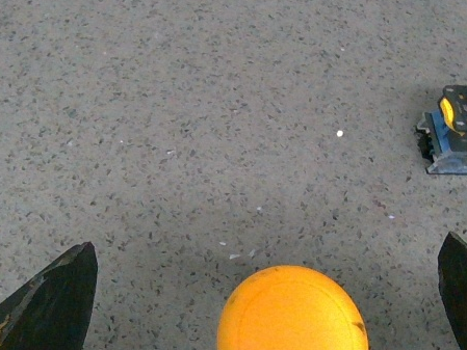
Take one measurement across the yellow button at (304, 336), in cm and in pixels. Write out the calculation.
Real size ≈ 3.6 cm
Endpoints: (217, 336), (367, 336)
Apparent size = 367 - 217 = 150 px
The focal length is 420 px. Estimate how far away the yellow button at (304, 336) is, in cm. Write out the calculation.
Distance from the camera = focal length · real size / apparent size = 420 · 3.6 / 150 = 10.1 cm
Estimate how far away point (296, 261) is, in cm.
18.5
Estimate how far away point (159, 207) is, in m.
0.195
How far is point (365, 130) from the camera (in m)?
0.221
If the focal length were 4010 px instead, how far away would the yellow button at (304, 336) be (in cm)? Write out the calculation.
Distance from the camera = focal length · real size / apparent size = 4010 · 3.6 / 150 = 96.2 cm
